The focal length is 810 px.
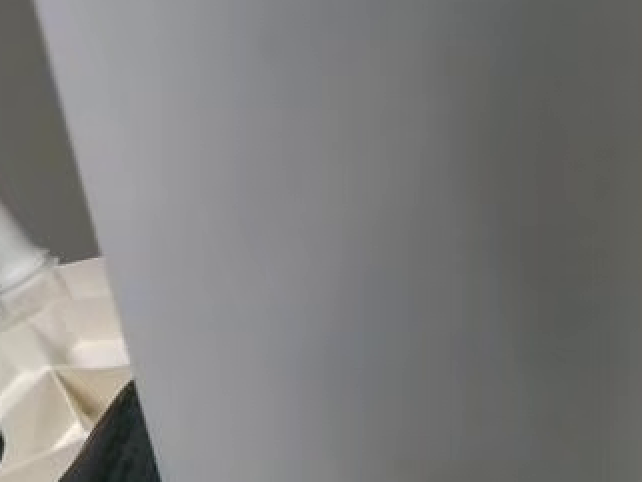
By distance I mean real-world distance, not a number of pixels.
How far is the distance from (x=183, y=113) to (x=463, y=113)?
0.018 meters

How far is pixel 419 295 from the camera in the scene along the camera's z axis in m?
0.055

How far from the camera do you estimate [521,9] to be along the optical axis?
1.83 inches

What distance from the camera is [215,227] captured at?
5.6cm

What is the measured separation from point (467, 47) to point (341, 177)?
11mm

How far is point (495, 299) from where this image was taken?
0.055m

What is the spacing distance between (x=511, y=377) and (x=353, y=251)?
0.015 meters

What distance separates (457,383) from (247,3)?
2.9 centimetres

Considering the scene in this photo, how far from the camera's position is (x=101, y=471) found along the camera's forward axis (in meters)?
0.067

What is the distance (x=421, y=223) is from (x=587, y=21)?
0.016 m

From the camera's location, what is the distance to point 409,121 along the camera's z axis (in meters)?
0.050

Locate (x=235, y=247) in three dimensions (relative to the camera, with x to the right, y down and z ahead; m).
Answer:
(-0.006, 0.000, 0.056)

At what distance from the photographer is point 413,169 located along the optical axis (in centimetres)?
5.1

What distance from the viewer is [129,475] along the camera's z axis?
0.214ft

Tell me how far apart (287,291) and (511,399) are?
0.059ft

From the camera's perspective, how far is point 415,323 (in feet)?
0.182

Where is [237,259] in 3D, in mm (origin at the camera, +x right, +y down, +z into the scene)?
(-6, 1, 56)

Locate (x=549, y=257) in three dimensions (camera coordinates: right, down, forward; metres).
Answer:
(0.015, 0.001, 0.054)
